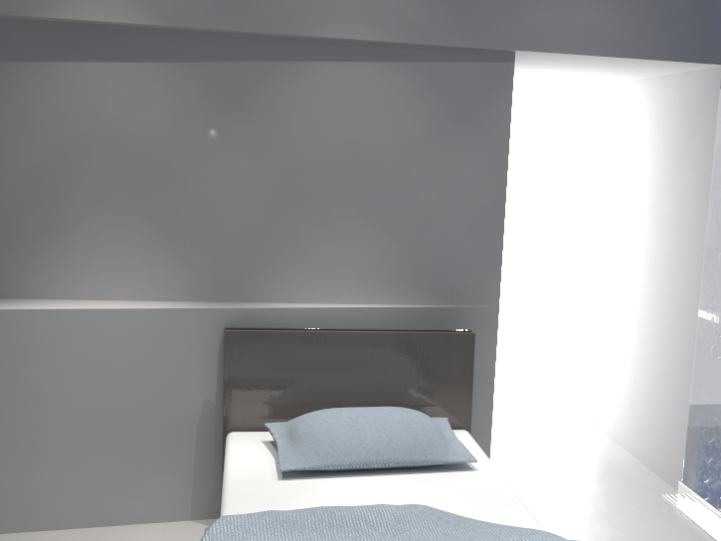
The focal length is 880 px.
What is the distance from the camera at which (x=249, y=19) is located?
11.6ft

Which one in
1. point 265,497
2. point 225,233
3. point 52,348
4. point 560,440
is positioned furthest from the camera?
point 560,440

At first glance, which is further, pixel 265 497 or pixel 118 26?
pixel 118 26

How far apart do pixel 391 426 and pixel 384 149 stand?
1.20 m

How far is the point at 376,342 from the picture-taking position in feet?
11.9

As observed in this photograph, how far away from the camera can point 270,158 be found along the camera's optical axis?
3.68 meters

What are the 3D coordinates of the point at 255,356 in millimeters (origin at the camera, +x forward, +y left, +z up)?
(3554, 422, -346)

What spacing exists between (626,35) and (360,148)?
4.09ft

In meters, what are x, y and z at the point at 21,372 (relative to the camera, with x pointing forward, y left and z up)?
(3.44, 1.31, -0.39)

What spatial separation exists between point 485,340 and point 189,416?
1.32 metres

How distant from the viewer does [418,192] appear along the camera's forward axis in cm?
377

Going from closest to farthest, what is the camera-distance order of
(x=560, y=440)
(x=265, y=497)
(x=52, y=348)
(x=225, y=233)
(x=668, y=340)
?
(x=265, y=497), (x=52, y=348), (x=225, y=233), (x=668, y=340), (x=560, y=440)

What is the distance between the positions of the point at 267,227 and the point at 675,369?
82.6 inches

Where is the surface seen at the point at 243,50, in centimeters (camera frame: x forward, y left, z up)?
(361, 47, 89)

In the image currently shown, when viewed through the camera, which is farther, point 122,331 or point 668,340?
point 668,340

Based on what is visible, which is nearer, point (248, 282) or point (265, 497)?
point (265, 497)

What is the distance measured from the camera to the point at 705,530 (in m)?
3.71

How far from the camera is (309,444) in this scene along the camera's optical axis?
3.12m

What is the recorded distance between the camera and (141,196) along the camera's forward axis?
3635mm

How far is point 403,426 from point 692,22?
85.8 inches

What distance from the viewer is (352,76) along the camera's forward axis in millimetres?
3675

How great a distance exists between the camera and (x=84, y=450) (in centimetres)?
354

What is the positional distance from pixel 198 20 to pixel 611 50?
1.73 meters
